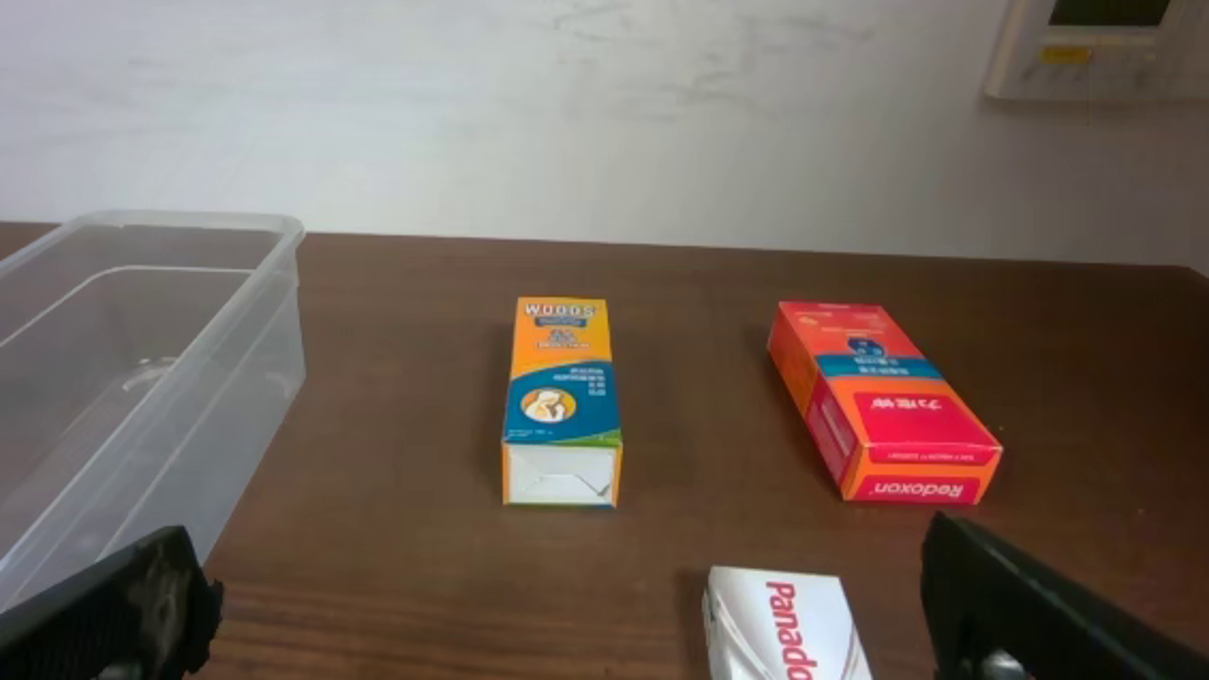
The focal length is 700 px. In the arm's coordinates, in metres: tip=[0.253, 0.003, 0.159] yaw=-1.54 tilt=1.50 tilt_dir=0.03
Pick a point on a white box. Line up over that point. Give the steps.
White box: pixel (784, 642)
Going straight down, the gripper lands: below the image
Error right in the image ≈ 0.093 m
Error up in the image ≈ 0.094 m
Image right, in the arm's axes = (cos(yaw), sin(yaw)) = (cos(-1.54), sin(-1.54)) = (0.031, -1.000)
Image up, in the arm's axes = (-sin(yaw), cos(yaw)) = (1.000, 0.031)
Move = error right · image right + error up · image up = 0.093 · (0.031, -1.000) + 0.094 · (1.000, 0.031) = (0.097, -0.090) m
Goal = tip + move = (0.253, 0.003) + (0.097, -0.090) = (0.350, -0.087) m
Length of the move = √(0.097² + (-0.090)²) = 0.132 m
Lined up before the move (within 0.02 m)? 0.132 ≥ 0.02, so no
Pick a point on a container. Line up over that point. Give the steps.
Container: pixel (95, 377)
Going straight down, the gripper lands: below the image
Error right in the image ≈ -0.255 m
Error up in the image ≈ 0.267 m
Image right, in the arm's axes = (cos(yaw), sin(yaw)) = (cos(-1.54), sin(-1.54)) = (0.031, -1.000)
Image up, in the arm's axes = (-sin(yaw), cos(yaw)) = (1.000, 0.031)
Move = error right · image right + error up · image up = -0.255 · (0.031, -1.000) + 0.267 · (1.000, 0.031) = (0.259, 0.263) m
Goal = tip + move = (0.253, 0.003) + (0.259, 0.263) = (0.512, 0.266) m
Length of the move = √(0.259² + 0.263²) = 0.369 m
Lined up before the move (within 0.02 m)? 0.369 ≥ 0.02, so no
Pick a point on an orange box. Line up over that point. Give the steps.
Orange box: pixel (908, 447)
Going straight down, the gripper lands: below the image
Error right in the image ≈ 0.179 m
Error up in the image ≈ 0.190 m
Image right, in the arm's axes = (cos(yaw), sin(yaw)) = (cos(-1.54), sin(-1.54)) = (0.031, -1.000)
Image up, in the arm's axes = (-sin(yaw), cos(yaw)) = (1.000, 0.031)
Move = error right · image right + error up · image up = 0.179 · (0.031, -1.000) + 0.190 · (1.000, 0.031) = (0.196, -0.173) m
Goal = tip + move = (0.253, 0.003) + (0.196, -0.173) = (0.449, -0.170) m
Length of the move = √(0.196² + (-0.173)²) = 0.261 m
Lined up before the move (within 0.02 m)? 0.261 ≥ 0.02, so no
